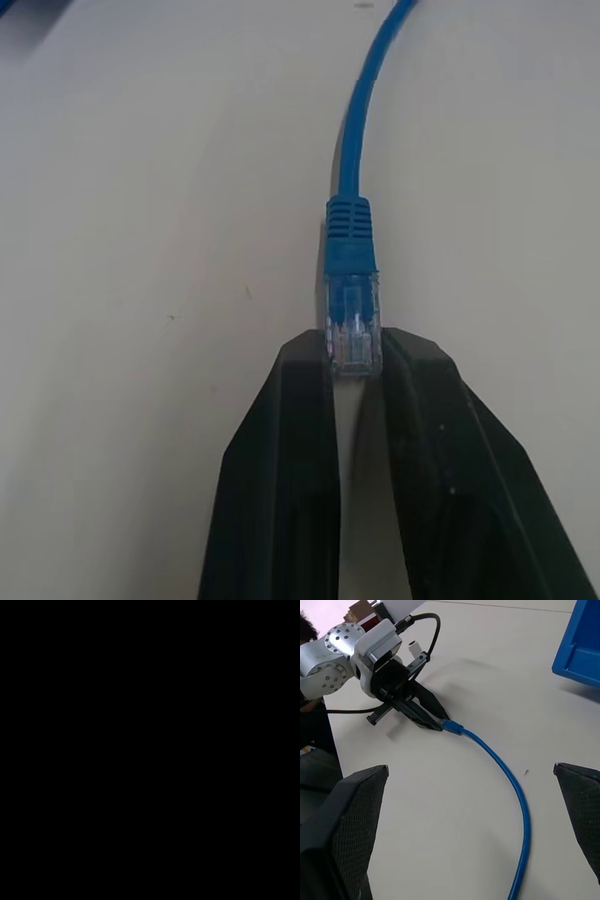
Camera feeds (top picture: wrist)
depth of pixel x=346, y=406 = 3.8 inches
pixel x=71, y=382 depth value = 4.0 inches
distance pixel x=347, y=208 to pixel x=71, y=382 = 2.7 inches
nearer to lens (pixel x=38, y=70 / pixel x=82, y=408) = pixel x=82, y=408
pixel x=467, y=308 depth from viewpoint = 4.3 inches
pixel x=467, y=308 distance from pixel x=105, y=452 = 3.2 inches
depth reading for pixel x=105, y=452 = 3.7 inches
